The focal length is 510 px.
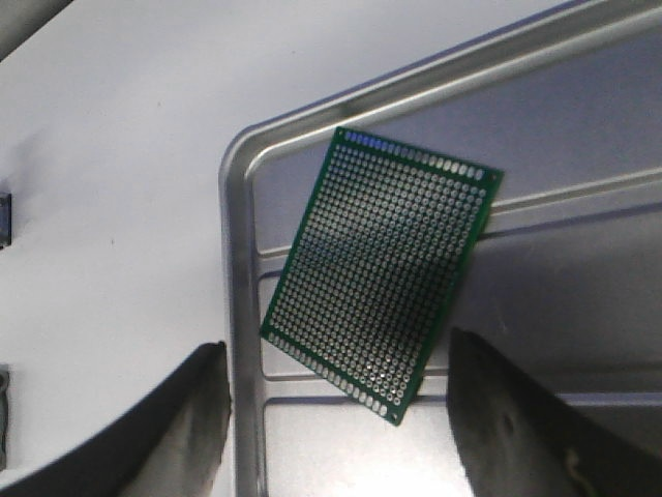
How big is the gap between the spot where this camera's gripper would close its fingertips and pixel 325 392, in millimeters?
55

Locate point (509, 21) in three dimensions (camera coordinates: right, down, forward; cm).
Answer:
(5.4, -6.3, 15.1)

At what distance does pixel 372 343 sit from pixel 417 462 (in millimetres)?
36

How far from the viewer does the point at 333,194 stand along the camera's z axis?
0.175 meters

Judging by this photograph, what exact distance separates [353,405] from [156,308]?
0.105 meters

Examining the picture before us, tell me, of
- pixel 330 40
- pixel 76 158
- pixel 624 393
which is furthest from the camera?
pixel 76 158

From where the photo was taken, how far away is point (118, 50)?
26.4 centimetres

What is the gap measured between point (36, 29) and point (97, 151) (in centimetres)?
12.6

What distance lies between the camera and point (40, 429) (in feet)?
0.841

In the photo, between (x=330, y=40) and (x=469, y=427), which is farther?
(x=330, y=40)

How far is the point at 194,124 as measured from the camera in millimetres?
225

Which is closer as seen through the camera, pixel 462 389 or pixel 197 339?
pixel 462 389

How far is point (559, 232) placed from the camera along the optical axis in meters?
0.135

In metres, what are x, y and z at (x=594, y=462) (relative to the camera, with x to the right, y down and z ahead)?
(0.034, 0.029, 0.066)

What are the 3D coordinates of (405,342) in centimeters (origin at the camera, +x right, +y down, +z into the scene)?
(2.4, 3.2, 15.3)

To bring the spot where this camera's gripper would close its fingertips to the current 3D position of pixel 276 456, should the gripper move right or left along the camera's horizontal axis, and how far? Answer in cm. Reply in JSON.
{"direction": "left", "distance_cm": 2.0}

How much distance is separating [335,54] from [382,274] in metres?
0.084

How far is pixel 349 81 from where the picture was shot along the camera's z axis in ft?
0.596

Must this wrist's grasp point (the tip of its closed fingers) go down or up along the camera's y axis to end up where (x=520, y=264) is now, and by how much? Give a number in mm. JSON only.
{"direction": "up", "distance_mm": 24}

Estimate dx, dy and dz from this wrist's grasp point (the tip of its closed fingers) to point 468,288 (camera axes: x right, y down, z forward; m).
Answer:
(0.037, -0.017, 0.029)

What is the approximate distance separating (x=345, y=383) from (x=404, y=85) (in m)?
0.096

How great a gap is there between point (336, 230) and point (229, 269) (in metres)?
0.045

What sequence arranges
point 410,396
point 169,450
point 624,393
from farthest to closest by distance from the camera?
point 410,396, point 624,393, point 169,450

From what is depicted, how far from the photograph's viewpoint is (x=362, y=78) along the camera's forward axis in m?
0.178

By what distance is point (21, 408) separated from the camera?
26.9 cm

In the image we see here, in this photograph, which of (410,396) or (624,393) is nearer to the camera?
(624,393)

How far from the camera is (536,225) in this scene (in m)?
0.138
